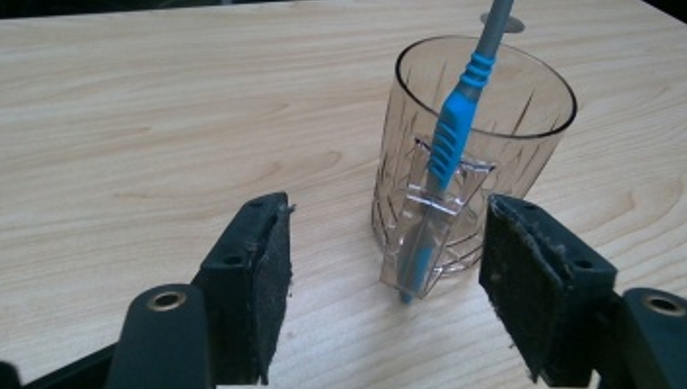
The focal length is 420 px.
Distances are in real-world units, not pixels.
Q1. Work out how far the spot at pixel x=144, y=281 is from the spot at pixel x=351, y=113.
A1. 186 mm

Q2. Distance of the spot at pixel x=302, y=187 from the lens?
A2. 265 mm

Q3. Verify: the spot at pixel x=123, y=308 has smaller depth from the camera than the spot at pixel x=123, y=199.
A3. yep

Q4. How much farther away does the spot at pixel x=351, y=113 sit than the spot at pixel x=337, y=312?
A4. 113 mm

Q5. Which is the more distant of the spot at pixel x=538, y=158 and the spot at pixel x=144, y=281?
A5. the spot at pixel x=144, y=281

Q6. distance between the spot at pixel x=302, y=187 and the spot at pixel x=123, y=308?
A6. 118 mm

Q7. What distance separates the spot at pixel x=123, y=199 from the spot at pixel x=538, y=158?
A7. 218 mm

